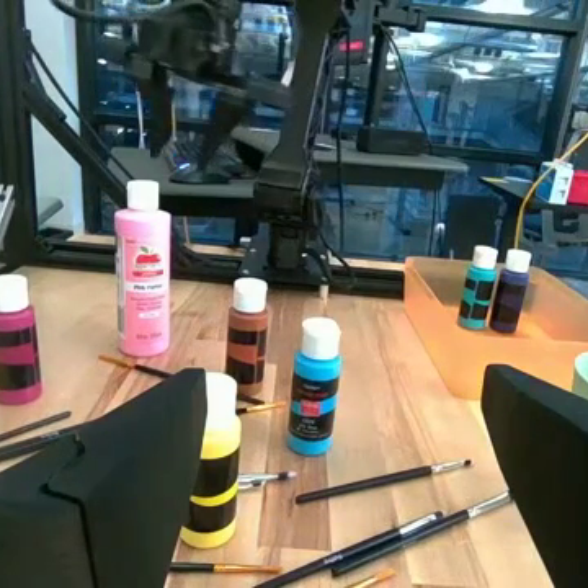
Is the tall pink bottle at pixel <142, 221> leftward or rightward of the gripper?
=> Left for the tall pink bottle at pixel <142, 221>.
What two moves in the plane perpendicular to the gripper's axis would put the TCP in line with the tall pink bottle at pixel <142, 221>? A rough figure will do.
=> The gripper should go 0.15 metres left and 0.05 metres down.
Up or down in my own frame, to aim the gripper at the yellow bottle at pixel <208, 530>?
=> In the end effector's frame, the vertical direction toward the yellow bottle at pixel <208, 530> is down.
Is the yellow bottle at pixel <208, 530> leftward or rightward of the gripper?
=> Left for the yellow bottle at pixel <208, 530>.
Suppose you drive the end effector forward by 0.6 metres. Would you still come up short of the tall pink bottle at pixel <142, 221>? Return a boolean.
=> False
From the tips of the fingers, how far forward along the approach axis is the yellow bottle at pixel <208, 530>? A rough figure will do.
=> About 0.14 metres.
